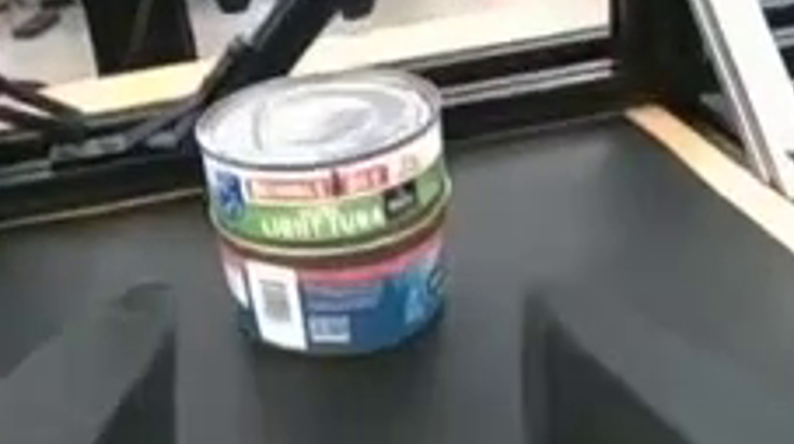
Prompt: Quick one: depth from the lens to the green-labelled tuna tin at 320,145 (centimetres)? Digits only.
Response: 36.9

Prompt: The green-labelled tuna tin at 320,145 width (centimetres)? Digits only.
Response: 7.8

